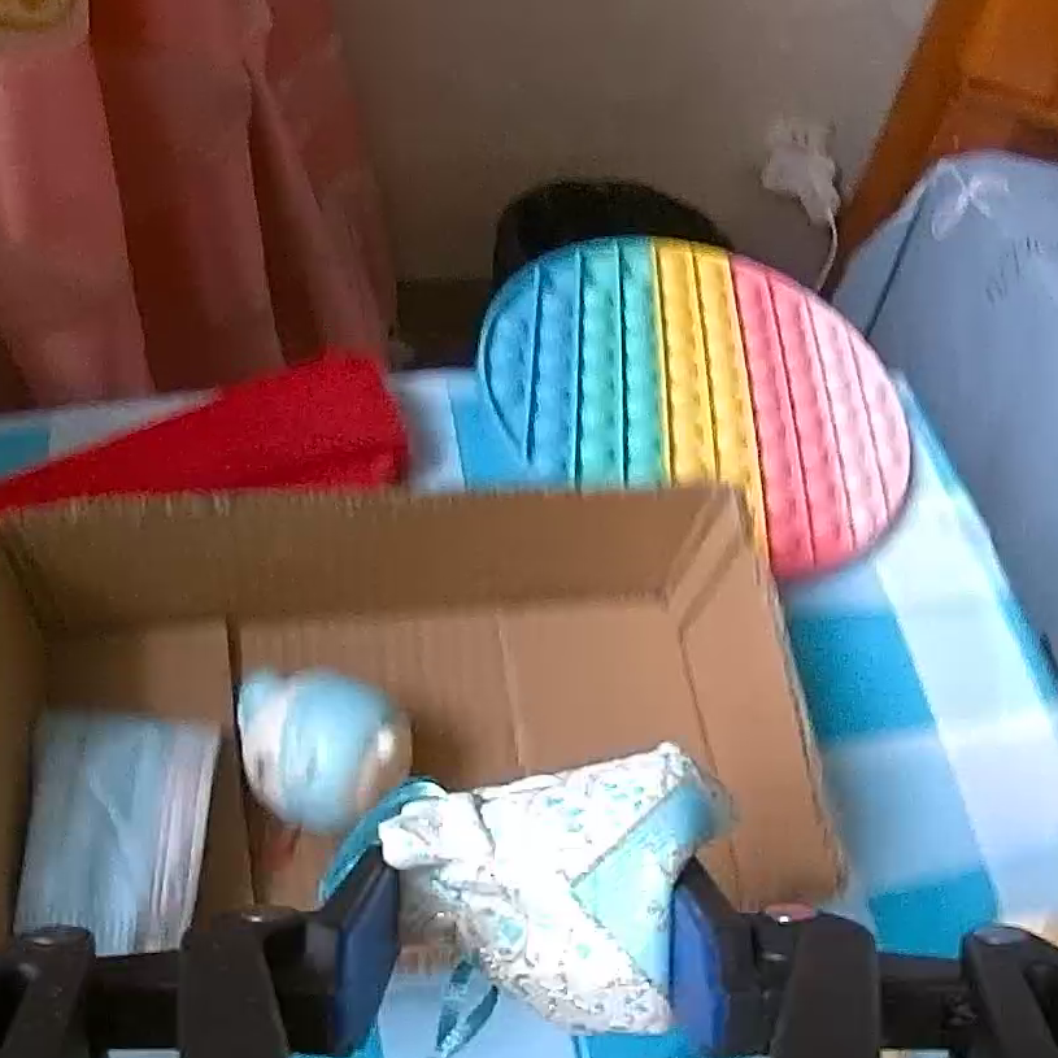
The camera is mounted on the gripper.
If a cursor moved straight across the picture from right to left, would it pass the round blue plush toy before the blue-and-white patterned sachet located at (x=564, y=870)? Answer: no
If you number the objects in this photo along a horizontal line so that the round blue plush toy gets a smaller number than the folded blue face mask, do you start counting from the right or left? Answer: right
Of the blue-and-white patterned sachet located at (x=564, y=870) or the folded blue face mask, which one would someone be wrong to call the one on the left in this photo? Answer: the blue-and-white patterned sachet
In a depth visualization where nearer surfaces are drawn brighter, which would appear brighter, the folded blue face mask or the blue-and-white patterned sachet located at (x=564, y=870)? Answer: the blue-and-white patterned sachet
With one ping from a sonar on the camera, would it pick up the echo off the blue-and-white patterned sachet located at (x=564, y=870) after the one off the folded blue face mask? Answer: no
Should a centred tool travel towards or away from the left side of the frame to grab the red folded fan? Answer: towards
